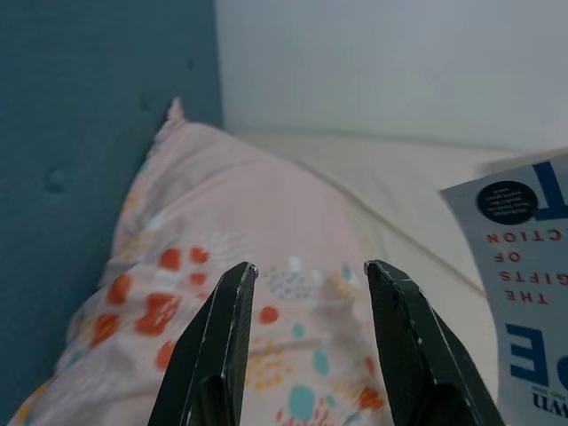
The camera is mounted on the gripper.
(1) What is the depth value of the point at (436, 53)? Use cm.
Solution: 85.5 centimetres
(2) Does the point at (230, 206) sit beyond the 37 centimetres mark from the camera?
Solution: yes
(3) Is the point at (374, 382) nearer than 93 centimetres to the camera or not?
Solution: yes
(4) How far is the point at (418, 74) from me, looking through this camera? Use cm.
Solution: 88.5 centimetres
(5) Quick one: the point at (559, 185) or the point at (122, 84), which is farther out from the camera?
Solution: the point at (122, 84)
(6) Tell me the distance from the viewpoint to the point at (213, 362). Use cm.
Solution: 7.0 centimetres
